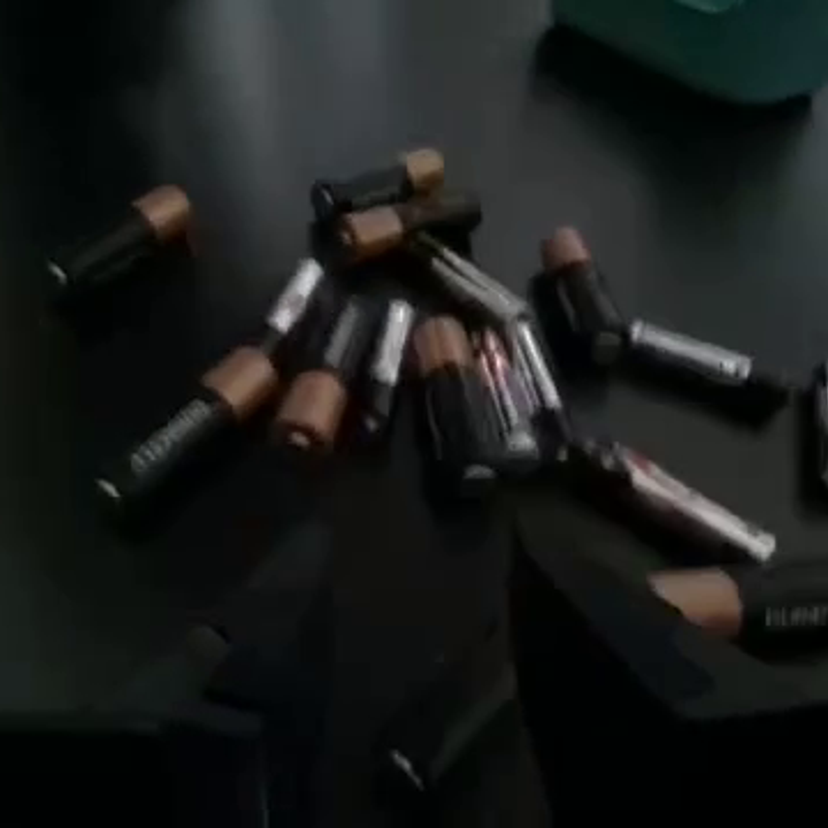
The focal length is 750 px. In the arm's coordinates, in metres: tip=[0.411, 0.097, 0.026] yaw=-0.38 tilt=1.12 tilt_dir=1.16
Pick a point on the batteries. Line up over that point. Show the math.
Batteries: pixel (472, 378)
Where the gripper would land: (386, 666)
Offset right in the picture: about 0.022 m
Offset up in the picture: about 0.068 m
Picture right, in the arm's axes = (cos(yaw), sin(yaw)) = (cos(-0.38), sin(-0.38)) = (0.929, -0.371)
Picture up, in the arm's axes = (-sin(yaw), cos(yaw)) = (0.371, 0.929)
Move = offset right * picture right + offset up * picture up = 0.022 * (0.929, -0.371) + 0.068 * (0.371, 0.929) = (0.046, 0.055) m
Target = tip + move = (0.411, 0.097) + (0.046, 0.055) = (0.457, 0.152) m
Distance to move = sqrt(0.046^2 + 0.055^2) = 0.072 m
Already lined up (within 0.02 m)? 0.072 >= 0.02, so no
